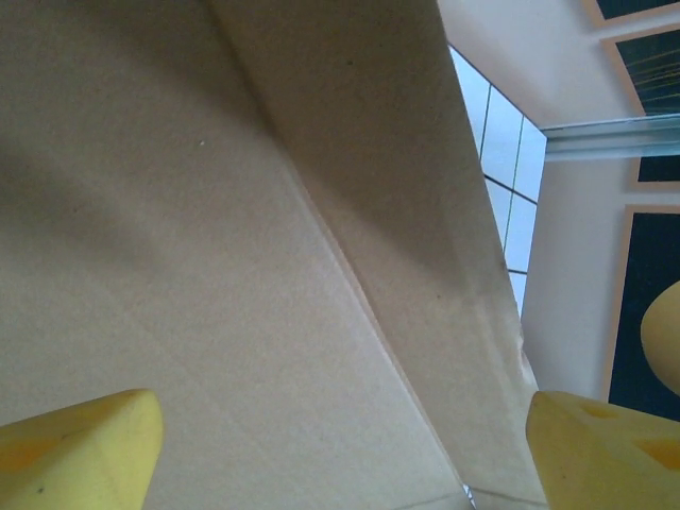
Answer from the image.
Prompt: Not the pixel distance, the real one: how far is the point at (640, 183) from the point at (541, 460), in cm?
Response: I get 62.4 cm.

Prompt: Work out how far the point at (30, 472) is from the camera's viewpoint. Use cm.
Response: Estimated at 6.1 cm.

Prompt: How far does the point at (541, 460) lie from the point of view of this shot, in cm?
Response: It's about 9.0 cm away.

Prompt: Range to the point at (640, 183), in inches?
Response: Depth: 22.4 in.

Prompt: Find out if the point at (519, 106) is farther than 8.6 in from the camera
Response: yes

